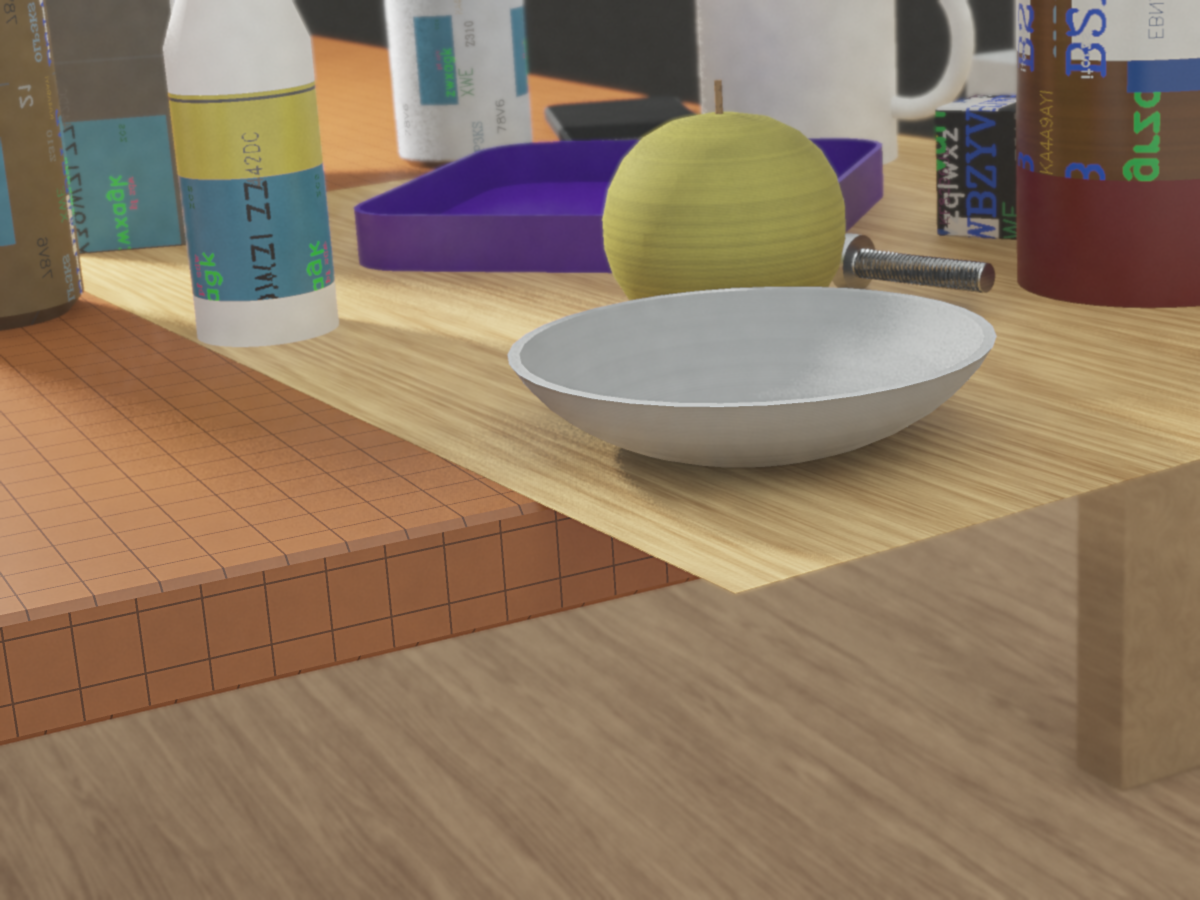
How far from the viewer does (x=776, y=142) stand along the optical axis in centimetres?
61.3

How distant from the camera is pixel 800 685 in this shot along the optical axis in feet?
8.466

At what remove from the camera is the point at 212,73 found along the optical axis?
2.123 feet

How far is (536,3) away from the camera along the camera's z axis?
4.326 m

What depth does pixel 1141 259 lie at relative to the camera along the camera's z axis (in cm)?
64.4

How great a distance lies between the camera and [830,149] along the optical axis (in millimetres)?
885

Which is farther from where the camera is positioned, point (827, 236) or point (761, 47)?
point (761, 47)

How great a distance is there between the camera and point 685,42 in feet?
14.674

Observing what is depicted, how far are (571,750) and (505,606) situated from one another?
1.964m

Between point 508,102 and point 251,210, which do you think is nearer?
point 251,210

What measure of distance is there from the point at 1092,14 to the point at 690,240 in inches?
5.68

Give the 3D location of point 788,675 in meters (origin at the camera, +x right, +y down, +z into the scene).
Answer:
(0.237, 0.283, 2.613)

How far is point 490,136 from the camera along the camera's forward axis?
39.38 inches

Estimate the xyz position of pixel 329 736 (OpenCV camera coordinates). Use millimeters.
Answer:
(-328, 347, 2520)

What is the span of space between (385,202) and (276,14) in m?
0.169

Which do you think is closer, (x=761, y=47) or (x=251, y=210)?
(x=251, y=210)

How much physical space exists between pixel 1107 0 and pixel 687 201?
144mm

